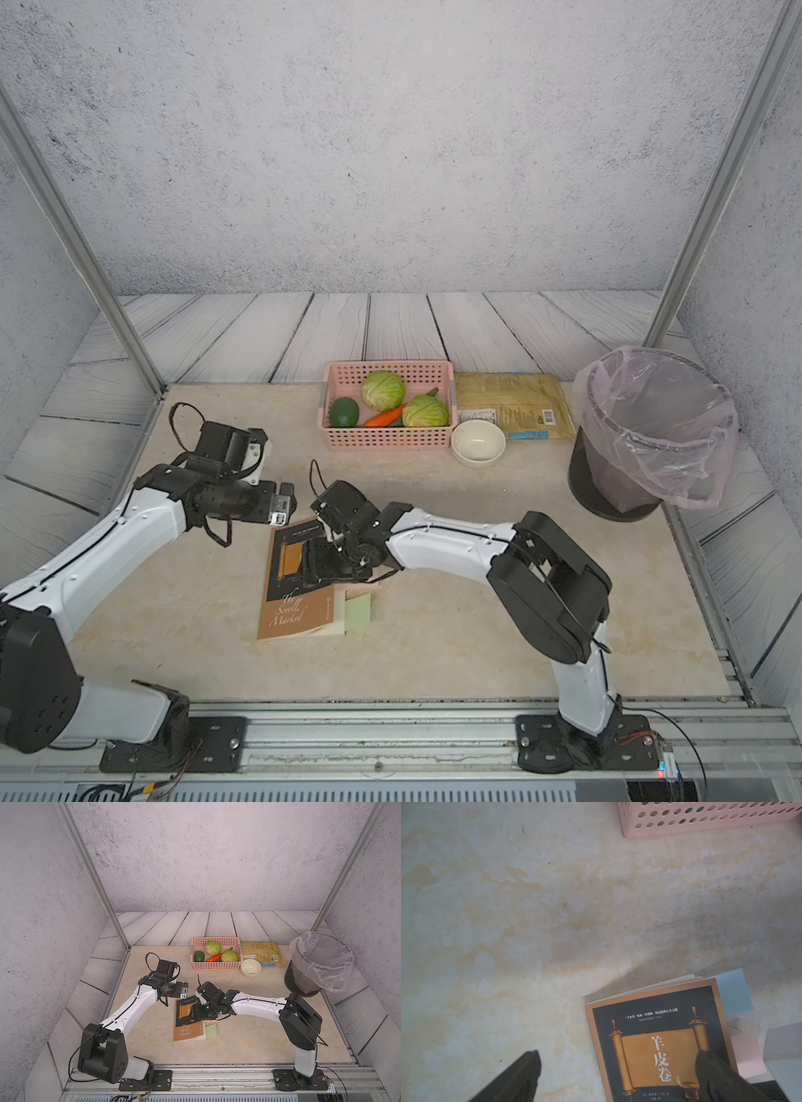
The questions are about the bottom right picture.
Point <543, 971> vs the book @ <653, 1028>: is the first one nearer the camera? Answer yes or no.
No.

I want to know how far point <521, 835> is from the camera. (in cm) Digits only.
23.0

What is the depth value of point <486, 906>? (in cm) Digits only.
22.0

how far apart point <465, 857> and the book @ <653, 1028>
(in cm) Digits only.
29.5

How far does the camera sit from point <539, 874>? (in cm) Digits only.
22.6

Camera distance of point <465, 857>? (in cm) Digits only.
22.4

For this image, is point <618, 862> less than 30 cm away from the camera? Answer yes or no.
Yes.

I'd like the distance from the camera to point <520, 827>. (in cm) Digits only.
23.1

